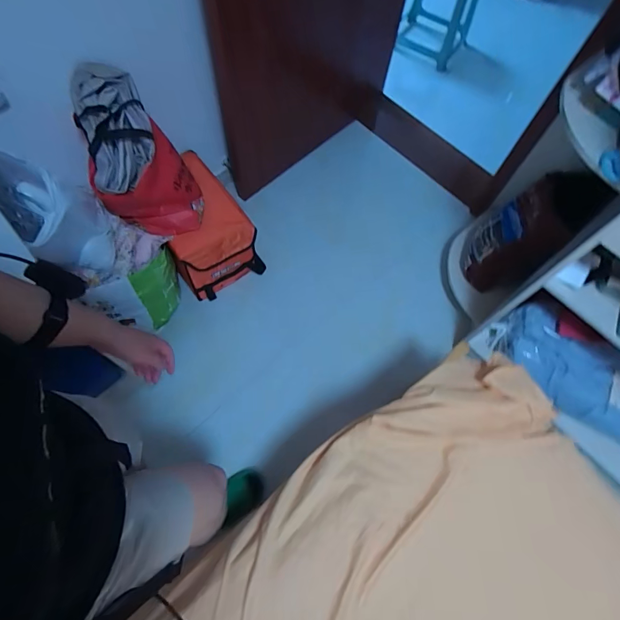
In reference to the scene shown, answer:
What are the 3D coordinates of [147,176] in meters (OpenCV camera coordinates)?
(-0.453, -0.374, 1.071)

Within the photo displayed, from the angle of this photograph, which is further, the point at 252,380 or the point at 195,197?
the point at 252,380

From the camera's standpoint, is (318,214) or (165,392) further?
(318,214)

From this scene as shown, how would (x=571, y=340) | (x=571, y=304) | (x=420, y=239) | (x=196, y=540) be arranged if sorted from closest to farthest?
(x=196, y=540) → (x=571, y=304) → (x=571, y=340) → (x=420, y=239)

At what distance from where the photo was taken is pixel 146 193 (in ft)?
3.60

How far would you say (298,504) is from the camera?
85.9 cm

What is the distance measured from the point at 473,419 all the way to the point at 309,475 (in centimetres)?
40.5

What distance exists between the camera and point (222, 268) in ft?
4.51

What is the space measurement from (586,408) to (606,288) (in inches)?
17.46

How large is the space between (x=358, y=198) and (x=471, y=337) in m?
0.83

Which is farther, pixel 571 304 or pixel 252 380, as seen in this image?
pixel 252 380

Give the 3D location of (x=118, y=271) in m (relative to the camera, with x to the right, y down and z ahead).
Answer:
(-0.583, -0.118, 1.166)

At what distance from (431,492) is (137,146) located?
44.17 inches

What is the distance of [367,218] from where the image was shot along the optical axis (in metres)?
1.78

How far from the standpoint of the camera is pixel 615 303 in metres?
1.10

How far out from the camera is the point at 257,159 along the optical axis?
1.71 meters

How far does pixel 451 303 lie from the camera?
1618 mm

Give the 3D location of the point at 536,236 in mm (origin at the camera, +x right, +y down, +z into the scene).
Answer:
(761, -247, 1290)

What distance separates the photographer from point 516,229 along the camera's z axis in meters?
1.36

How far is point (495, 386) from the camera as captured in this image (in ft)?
2.97

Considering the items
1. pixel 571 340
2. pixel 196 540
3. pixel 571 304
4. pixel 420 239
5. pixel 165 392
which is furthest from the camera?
pixel 420 239

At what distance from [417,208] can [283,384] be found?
101.1cm

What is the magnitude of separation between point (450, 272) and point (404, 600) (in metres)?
1.13
